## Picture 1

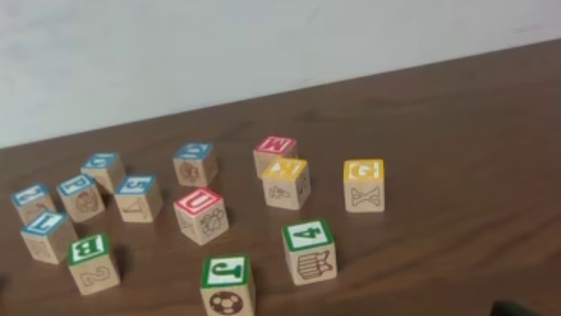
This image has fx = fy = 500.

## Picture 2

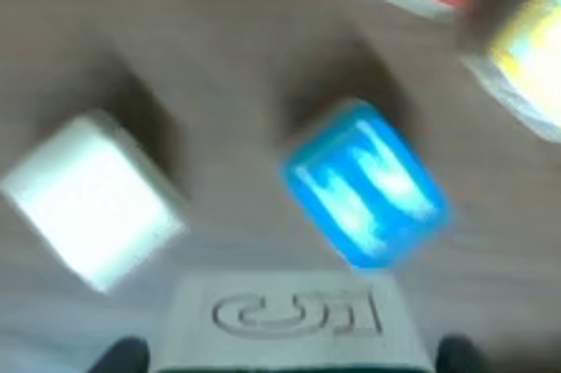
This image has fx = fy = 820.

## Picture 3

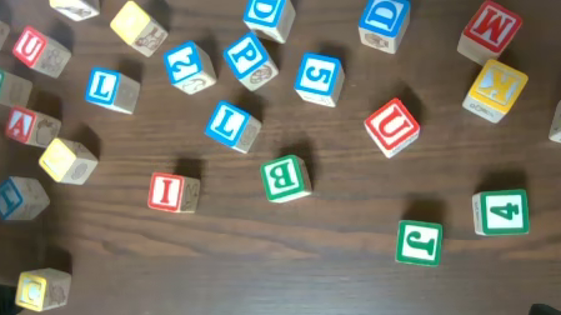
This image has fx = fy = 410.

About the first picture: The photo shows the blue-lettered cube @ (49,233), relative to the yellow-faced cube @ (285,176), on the left.
